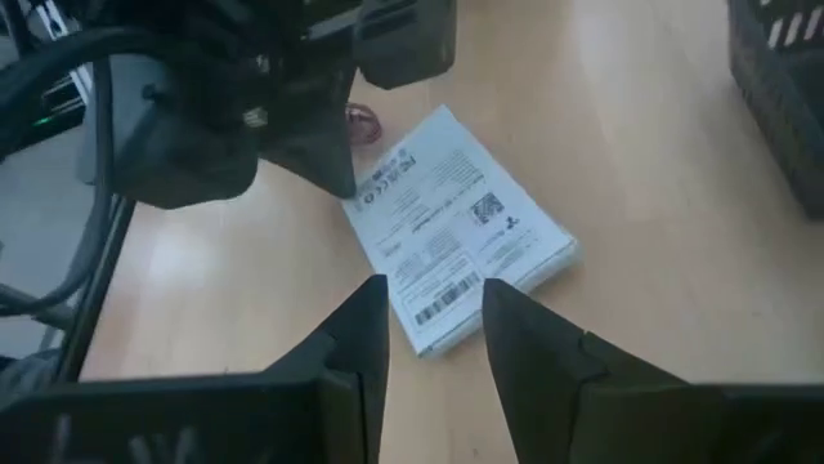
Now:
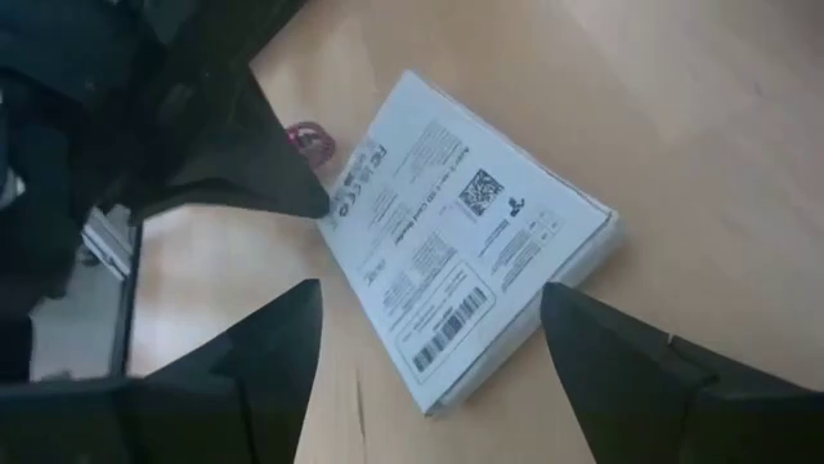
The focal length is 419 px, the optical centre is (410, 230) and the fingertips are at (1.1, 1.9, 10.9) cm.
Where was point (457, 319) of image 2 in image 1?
[455, 292]
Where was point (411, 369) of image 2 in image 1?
[412, 322]
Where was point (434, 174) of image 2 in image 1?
[453, 188]
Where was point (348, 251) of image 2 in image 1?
[368, 230]
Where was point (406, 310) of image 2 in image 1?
[414, 280]
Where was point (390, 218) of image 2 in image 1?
[411, 212]
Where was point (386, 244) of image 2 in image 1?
[405, 230]
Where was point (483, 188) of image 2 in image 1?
[490, 206]
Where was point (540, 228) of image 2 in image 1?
[525, 240]
